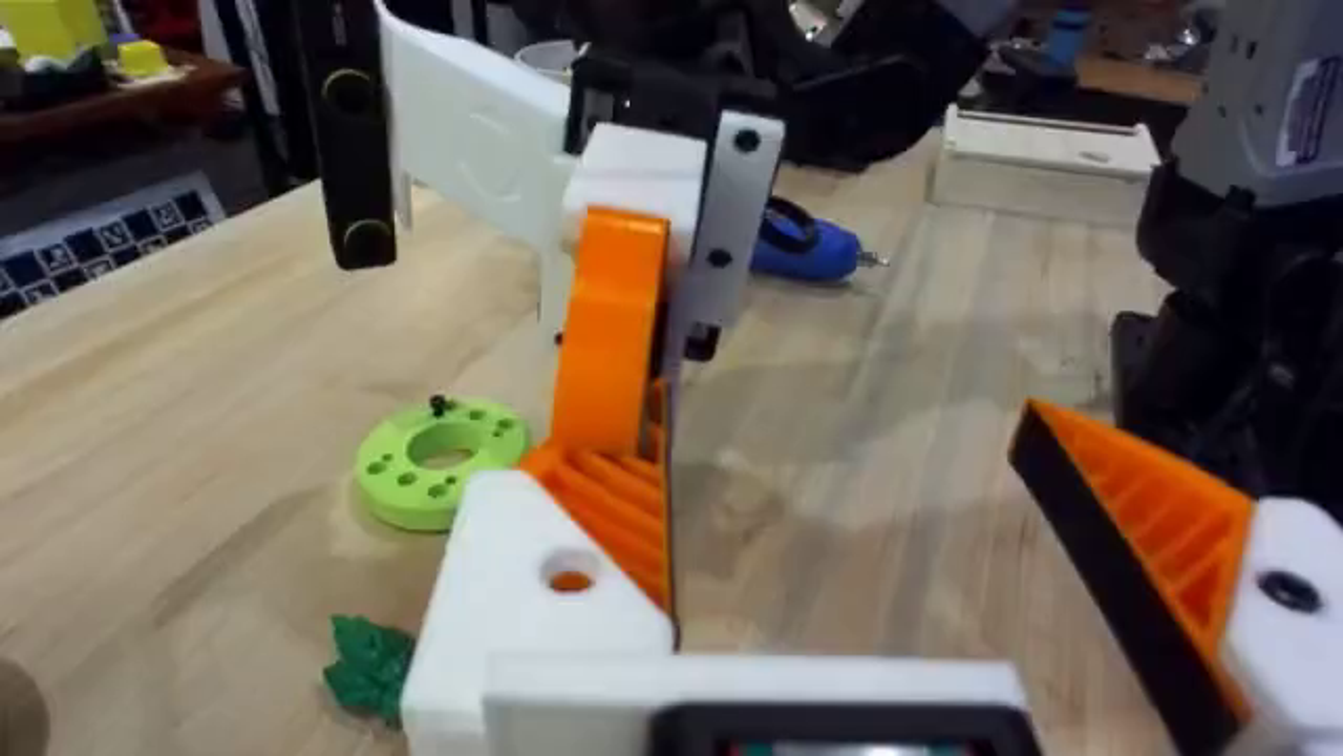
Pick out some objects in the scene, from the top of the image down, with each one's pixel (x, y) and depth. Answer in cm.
yellow object: [139, 57], 135.5 cm
white wooden box: [1054, 169], 67.9 cm
black and white checkerboard: [40, 263], 132.6 cm
lime green ring: [393, 481], 37.8 cm
dark green plastic object: [368, 677], 29.5 cm

